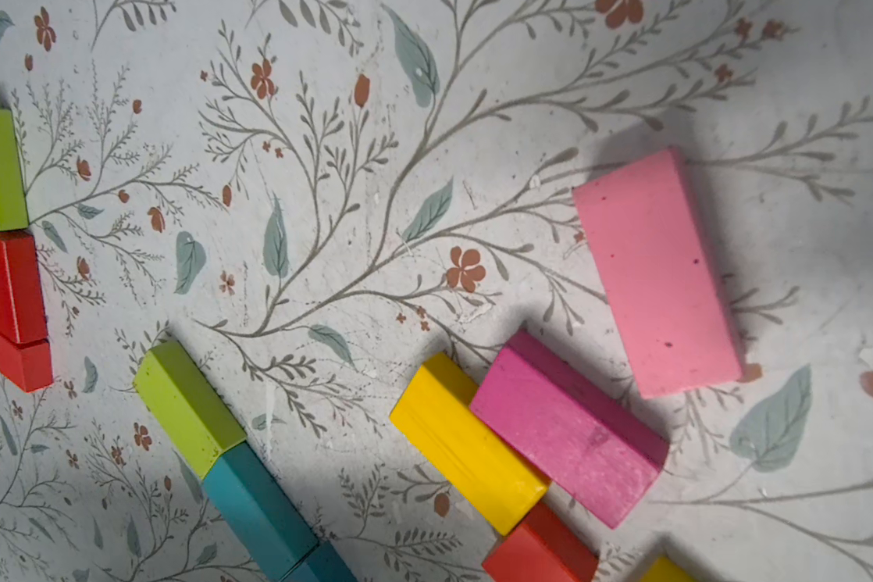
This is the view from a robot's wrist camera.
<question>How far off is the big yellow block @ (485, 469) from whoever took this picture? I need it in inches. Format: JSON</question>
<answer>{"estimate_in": 7.2}</answer>
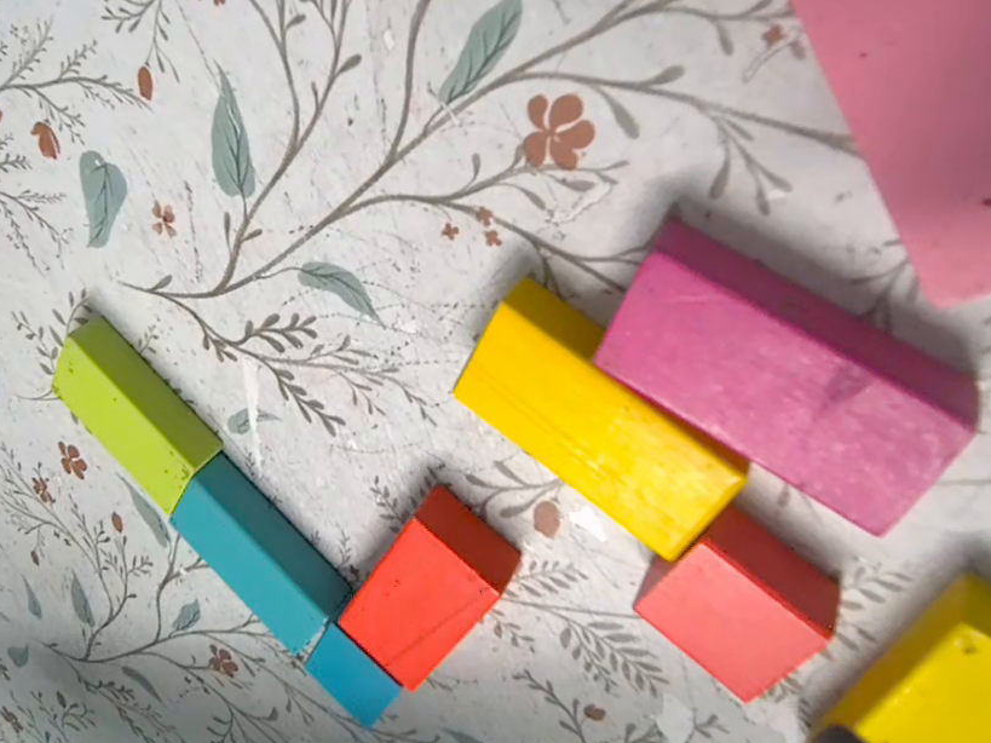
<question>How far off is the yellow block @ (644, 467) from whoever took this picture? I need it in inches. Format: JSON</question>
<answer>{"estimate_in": 6.7}</answer>
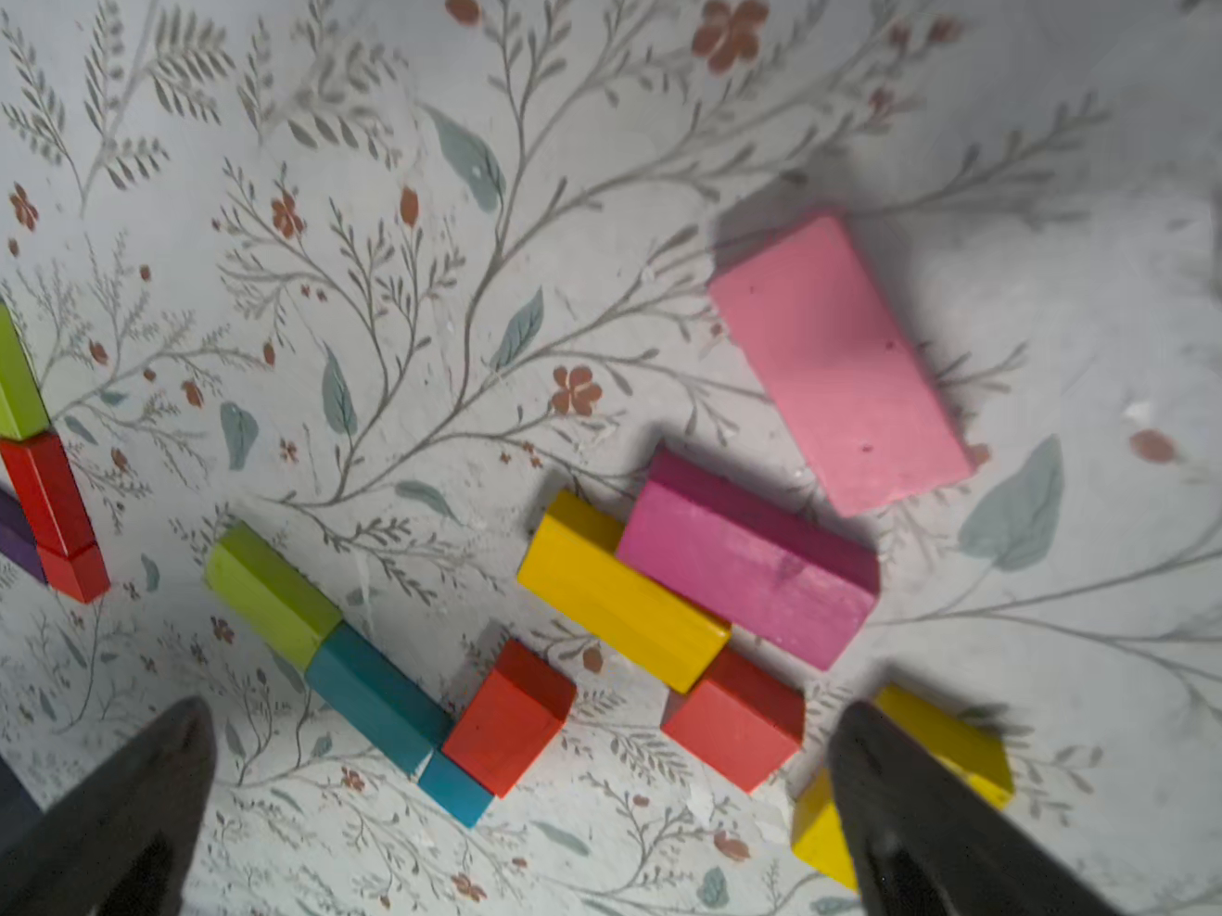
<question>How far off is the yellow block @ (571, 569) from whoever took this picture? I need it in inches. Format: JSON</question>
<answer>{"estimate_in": 7.3}</answer>
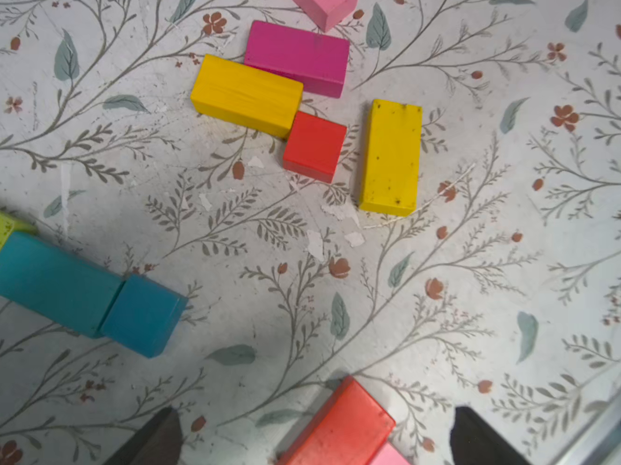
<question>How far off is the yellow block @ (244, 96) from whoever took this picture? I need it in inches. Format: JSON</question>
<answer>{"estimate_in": 7.0}</answer>
